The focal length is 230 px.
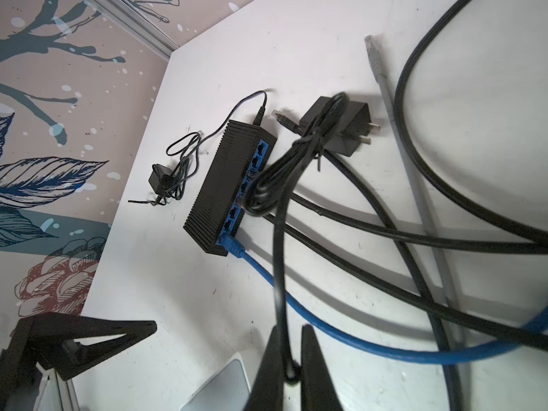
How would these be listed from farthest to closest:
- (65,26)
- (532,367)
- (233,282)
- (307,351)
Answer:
(65,26), (233,282), (532,367), (307,351)

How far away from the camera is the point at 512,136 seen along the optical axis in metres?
0.128

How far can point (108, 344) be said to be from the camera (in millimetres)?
225

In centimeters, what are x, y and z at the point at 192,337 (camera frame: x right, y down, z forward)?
(-9.3, 14.3, 28.1)

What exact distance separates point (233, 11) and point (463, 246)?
0.565 meters

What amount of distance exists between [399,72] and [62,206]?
700 millimetres

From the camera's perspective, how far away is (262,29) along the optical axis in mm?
352

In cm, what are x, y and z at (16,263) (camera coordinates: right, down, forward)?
(-53.2, 11.3, 53.2)

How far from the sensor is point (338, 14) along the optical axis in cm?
25.3

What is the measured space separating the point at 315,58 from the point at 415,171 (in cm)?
17.5

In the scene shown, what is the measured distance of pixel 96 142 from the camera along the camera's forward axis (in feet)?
1.946

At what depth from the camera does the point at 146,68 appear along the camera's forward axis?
25.22 inches

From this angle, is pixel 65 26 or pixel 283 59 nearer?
pixel 283 59

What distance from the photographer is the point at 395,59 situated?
0.631 ft

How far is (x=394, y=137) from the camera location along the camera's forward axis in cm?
17.7

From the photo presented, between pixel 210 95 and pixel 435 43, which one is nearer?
pixel 435 43

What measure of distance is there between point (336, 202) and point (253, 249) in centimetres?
10.3
